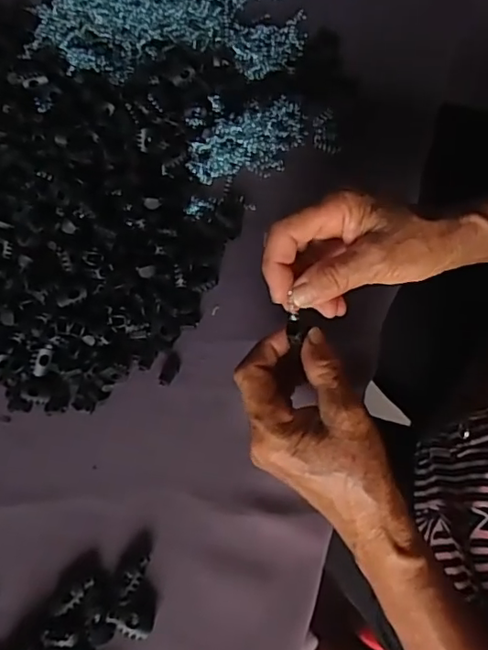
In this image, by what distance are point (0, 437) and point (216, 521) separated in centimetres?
16.4

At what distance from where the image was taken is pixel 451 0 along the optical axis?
55.0 centimetres

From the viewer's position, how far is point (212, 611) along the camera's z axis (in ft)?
1.252

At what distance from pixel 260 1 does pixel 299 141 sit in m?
0.180

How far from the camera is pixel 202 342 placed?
0.428m

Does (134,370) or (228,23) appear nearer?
(134,370)

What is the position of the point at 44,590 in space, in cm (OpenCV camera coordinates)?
(-12.2, 16.0, 39.5)

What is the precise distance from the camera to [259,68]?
48.7 cm

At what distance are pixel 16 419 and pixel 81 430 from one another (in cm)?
4.8

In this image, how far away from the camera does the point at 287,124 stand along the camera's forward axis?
1.534 feet

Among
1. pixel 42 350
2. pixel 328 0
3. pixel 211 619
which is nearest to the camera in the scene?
pixel 211 619

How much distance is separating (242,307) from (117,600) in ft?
0.663

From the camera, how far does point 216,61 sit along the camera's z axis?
0.476 metres

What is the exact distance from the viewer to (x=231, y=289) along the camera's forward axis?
439 mm

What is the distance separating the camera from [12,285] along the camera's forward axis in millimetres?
441

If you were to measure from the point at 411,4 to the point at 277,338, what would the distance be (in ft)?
1.485

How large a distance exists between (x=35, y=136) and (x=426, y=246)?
328 mm

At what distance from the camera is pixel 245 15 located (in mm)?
514

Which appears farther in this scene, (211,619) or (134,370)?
(134,370)

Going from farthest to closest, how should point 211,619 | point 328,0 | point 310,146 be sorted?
point 328,0 > point 310,146 > point 211,619

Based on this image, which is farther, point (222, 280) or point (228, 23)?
point (228, 23)

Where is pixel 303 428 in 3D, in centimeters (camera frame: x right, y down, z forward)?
(3.3, 5.2, 30.8)

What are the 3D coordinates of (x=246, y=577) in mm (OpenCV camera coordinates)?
(4, 154, 384)
